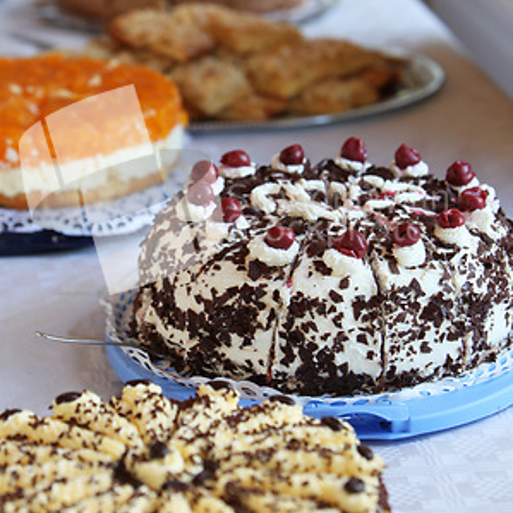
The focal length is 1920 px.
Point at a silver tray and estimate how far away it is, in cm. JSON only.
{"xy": [290, 16], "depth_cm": 198.6}
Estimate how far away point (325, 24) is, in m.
1.99
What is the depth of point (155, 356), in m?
1.35
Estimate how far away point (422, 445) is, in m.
1.30
